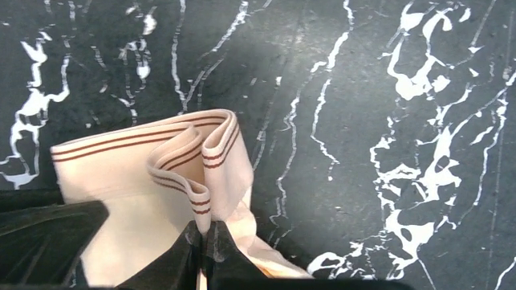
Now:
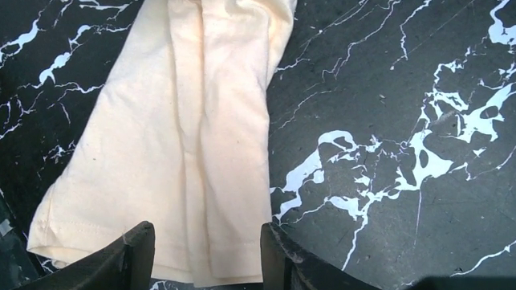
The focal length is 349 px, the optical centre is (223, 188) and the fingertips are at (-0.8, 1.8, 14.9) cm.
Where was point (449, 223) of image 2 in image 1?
[458, 268]
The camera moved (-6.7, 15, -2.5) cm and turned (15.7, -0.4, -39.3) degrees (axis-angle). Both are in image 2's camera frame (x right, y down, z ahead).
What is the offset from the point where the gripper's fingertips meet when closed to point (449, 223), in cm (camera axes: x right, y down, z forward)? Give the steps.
Match in image 1: (458, 268)
Lens distortion: small
With the camera's turn undone = (458, 268) rotated by (-15.7, 0.4, 39.3) degrees = (345, 537)
Disparity in y = 537 - 223 = 314 px
Pixels from centre = 537 - 188 = 349 px
Depth = (focal length * move down - pixels from centre * move ahead) / disparity = (349 * 15 - 349 * (-2.5)) / 314 = (5235 - (-872.5)) / 314 = 6107.5 / 314 = 19.5 cm
Right of the camera: about 12.8 cm
Down from the camera: about 2.0 cm
Offset = (right, down, depth) - fingertips = (12.8, 2.0, 19.5) - (-0.8, 1.8, 14.9) = (13.6, 0.2, 4.6) cm
Would the fingertips close on that exact spot? no
